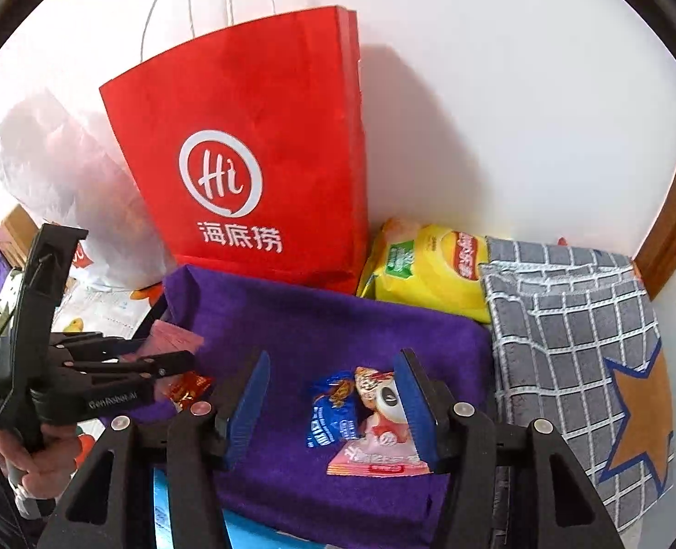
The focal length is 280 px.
### Depth of pixel [375, 135] from the viewer (centimetres)?
27.0

### Depth of pixel [184, 447] from the viewer (centimetres)?
5.4

### Depth of pixel [169, 191] from the viewer (centimetres)?
23.1

### Depth of pixel [350, 73] from the viewer (centimetres)?
14.4

### Depth of pixel [446, 266] from the viewer (centimetres)?
27.5

### Depth of pixel [424, 86] from the viewer (centimetres)?
22.0

